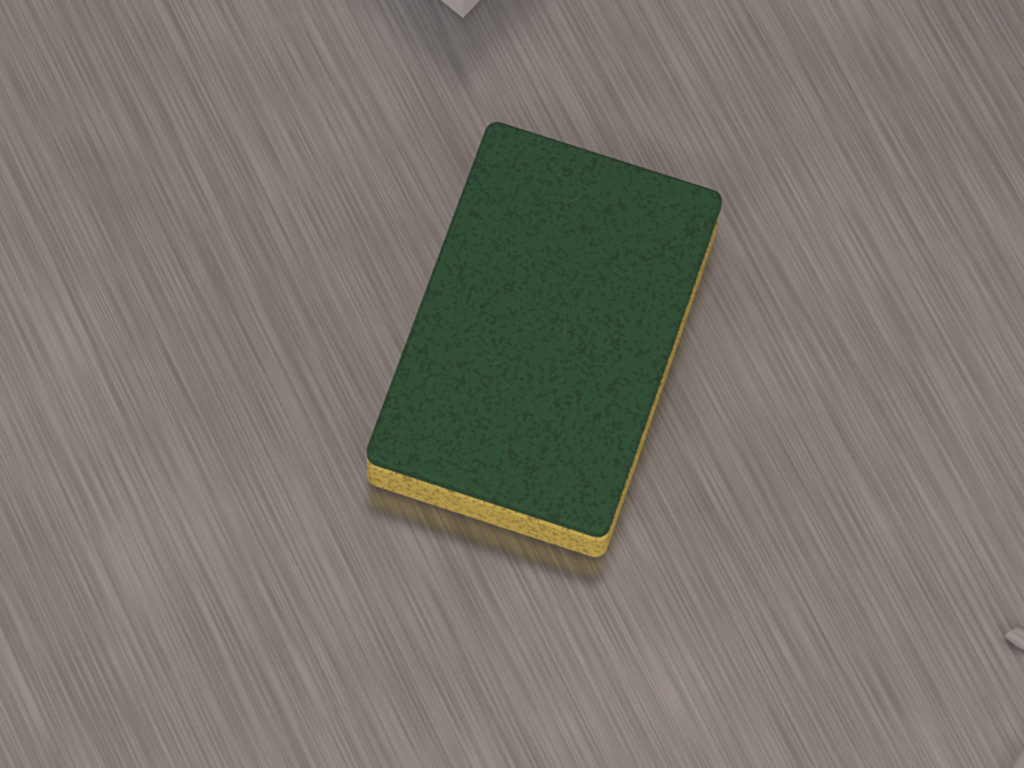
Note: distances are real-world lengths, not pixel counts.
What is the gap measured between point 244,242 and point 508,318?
9.0 centimetres

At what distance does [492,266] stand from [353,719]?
141 millimetres

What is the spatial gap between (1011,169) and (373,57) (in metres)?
0.199

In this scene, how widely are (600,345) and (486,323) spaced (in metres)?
0.034

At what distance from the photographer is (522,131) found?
1.243m

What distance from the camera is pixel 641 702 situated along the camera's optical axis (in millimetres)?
1205

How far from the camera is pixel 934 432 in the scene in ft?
4.061

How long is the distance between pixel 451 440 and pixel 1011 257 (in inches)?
7.32

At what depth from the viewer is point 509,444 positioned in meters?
1.207

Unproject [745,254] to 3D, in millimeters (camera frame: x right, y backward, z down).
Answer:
(71, -1257, -39)

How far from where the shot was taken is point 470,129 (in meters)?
1.270

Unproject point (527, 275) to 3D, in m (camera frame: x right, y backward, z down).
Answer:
(0.005, -1.226, -0.032)

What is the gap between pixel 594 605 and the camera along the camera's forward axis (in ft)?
3.987

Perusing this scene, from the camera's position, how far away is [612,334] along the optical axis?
122.0cm

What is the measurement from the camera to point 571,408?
47.69 inches

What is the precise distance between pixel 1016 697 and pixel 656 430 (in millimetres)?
133

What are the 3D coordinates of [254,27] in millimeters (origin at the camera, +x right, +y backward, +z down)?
(-80, -1280, -110)

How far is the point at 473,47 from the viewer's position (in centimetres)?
128.0
